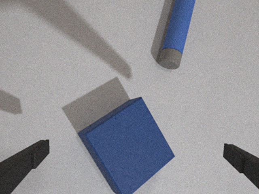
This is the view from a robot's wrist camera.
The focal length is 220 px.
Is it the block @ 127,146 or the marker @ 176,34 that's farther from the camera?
The marker.
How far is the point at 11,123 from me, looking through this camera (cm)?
Approximately 14.6 cm.
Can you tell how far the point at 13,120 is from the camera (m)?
Approximately 0.147 m.
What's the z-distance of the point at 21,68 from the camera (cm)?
Approximately 15.3 cm.
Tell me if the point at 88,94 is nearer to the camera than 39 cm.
Yes.
